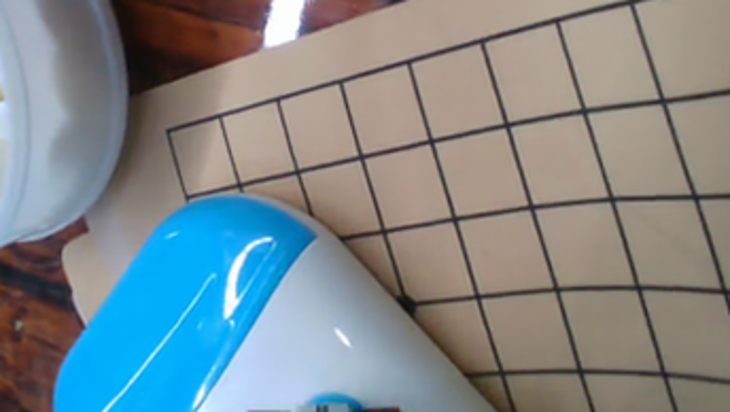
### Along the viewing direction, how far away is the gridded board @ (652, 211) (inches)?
8.6 in

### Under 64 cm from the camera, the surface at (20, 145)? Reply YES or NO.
YES

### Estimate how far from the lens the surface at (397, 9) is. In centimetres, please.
24.9 cm

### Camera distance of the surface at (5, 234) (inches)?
11.4 in

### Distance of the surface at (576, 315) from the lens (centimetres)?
24.5 cm

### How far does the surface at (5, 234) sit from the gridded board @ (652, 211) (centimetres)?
18.8 cm

